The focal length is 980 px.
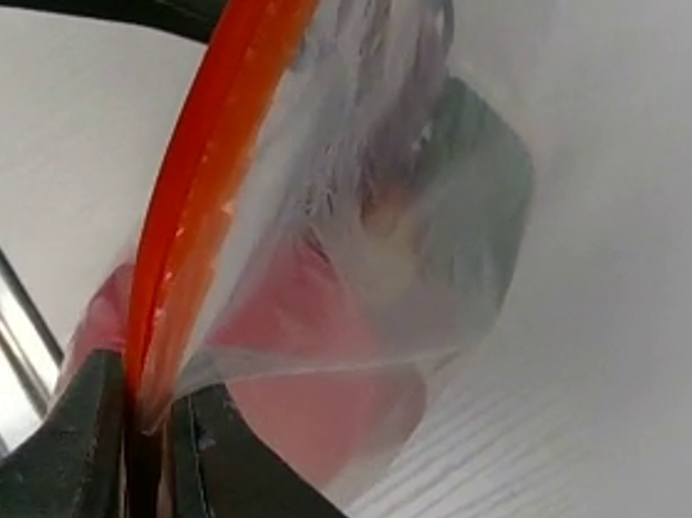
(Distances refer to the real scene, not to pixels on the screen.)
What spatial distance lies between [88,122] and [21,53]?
4.4 cm

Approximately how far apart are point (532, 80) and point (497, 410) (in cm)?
13.6

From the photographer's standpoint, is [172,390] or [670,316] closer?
[172,390]

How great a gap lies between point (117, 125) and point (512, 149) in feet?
0.544

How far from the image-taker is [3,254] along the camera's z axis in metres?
0.411

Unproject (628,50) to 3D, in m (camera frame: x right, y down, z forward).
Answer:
(0.113, -0.085, 0.418)

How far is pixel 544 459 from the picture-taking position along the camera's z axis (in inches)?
16.50

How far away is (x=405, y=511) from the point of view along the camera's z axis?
0.418m

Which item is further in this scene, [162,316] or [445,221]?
[445,221]

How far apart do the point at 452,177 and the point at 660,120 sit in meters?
0.088

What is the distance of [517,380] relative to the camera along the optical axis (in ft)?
1.369

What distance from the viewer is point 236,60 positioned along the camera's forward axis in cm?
13.3

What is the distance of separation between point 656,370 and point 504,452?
0.226 feet

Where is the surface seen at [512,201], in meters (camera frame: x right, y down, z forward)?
(0.066, -0.024, 0.413)

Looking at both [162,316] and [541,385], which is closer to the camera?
[162,316]

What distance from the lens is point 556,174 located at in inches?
16.39

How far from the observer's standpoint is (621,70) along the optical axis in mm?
418

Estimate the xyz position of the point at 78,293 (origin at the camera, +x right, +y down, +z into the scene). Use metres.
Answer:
(-0.116, 0.015, 0.413)

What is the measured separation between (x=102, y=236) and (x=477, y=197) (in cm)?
15.8

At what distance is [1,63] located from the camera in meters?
0.412

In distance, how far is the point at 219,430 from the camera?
10.9 cm
